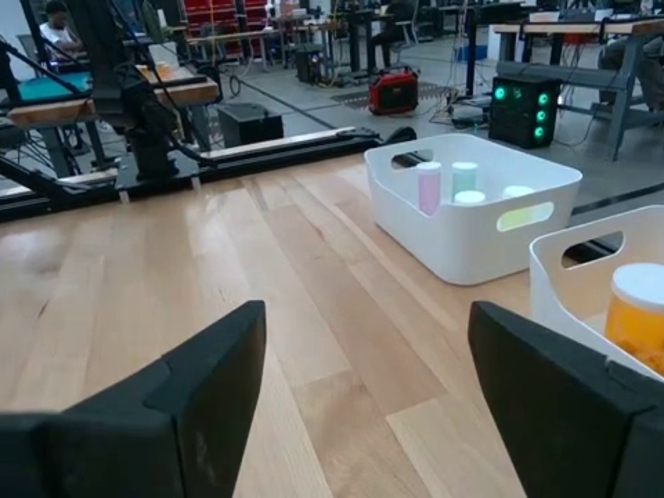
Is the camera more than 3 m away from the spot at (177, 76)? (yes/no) No.
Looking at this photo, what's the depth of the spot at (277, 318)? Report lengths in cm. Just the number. 38.2
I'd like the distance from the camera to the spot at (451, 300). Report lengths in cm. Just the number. 38.6
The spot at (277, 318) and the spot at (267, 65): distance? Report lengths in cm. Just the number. 508.1
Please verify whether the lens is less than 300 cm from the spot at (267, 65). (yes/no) No.
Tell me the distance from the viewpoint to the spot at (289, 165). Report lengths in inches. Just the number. 29.8
